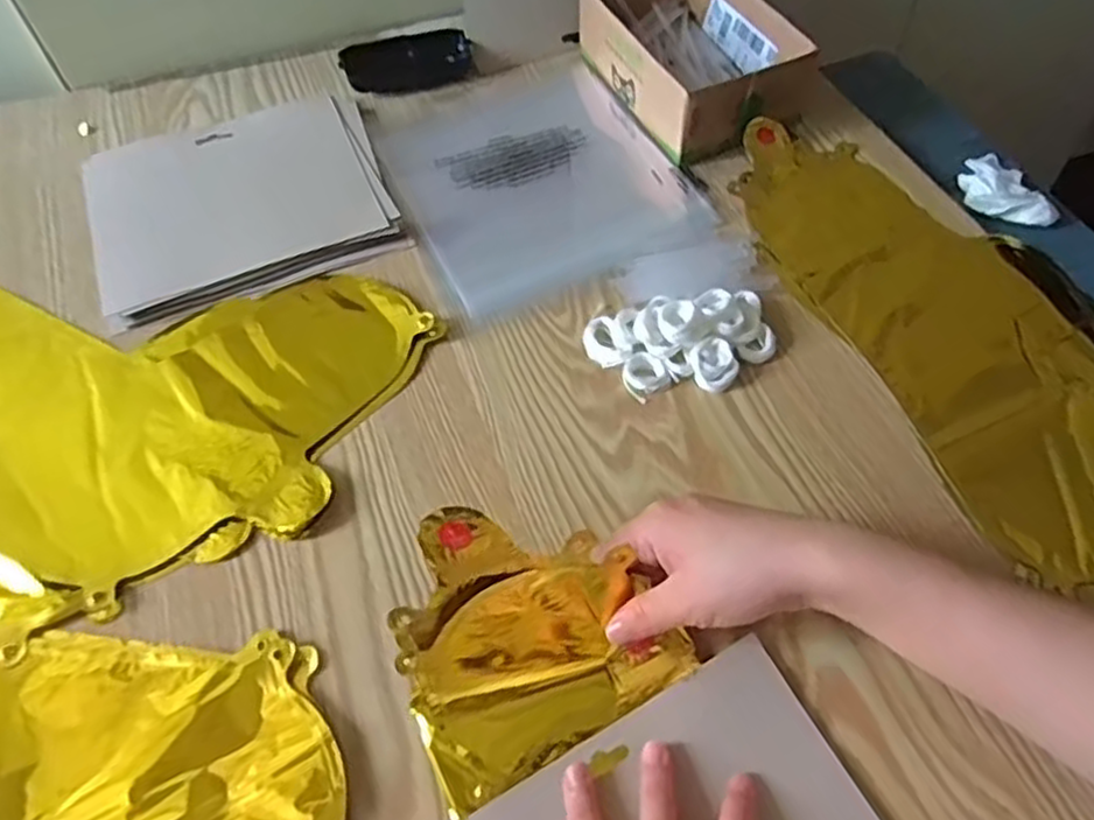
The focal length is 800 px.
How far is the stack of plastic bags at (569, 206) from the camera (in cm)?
64.7
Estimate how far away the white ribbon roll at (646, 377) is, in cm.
50.4
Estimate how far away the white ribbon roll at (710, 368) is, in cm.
50.5
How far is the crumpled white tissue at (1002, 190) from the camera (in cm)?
63.8
